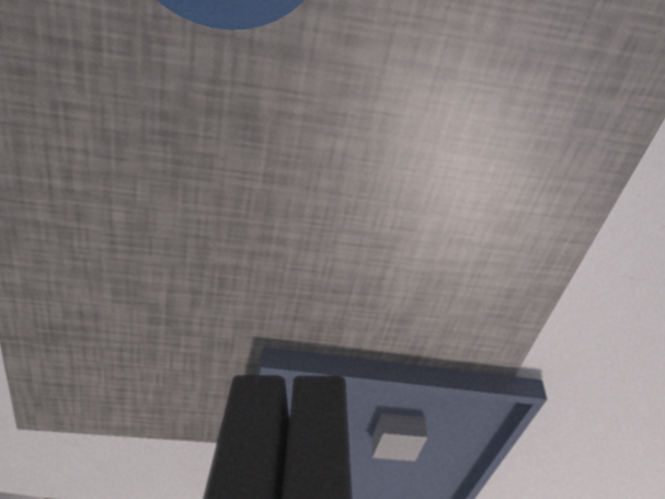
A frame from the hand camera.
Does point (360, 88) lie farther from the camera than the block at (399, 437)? no
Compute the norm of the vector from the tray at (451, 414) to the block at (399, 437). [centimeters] about 3.2 centimeters
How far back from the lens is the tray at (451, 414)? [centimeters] about 41.8 centimeters
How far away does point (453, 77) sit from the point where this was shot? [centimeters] about 27.1 centimeters
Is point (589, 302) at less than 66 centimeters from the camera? yes
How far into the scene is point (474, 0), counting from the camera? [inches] about 9.8 inches
